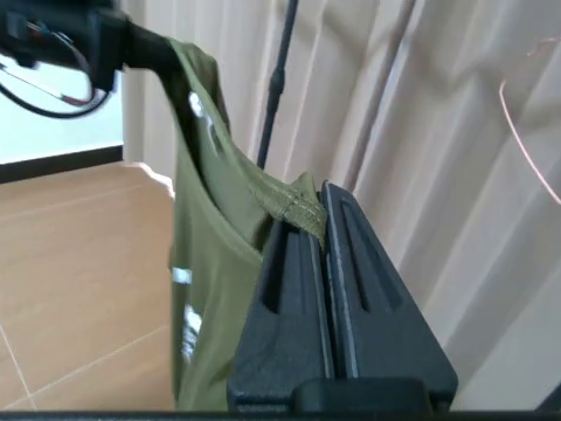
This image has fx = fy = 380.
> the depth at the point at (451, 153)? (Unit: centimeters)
76.2 centimeters
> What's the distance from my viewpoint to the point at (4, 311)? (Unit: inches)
44.1 inches
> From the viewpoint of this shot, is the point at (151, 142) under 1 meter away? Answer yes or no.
no
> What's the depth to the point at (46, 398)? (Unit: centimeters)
94.0 centimeters
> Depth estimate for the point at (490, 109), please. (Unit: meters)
0.692 meters
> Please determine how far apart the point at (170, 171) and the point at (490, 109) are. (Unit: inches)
46.2 inches
